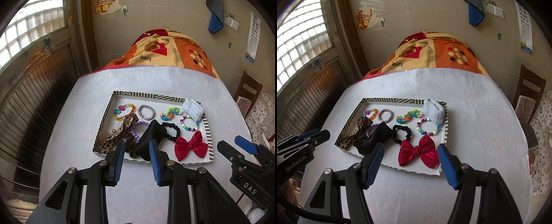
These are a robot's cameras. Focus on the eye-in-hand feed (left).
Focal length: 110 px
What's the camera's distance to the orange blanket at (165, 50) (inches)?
18 in.
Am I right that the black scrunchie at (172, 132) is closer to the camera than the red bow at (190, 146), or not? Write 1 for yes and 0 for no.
0
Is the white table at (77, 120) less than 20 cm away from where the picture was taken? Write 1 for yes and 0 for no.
0
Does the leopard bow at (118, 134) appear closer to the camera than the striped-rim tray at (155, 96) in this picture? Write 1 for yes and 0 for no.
1
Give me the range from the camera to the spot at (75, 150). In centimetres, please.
26 cm.
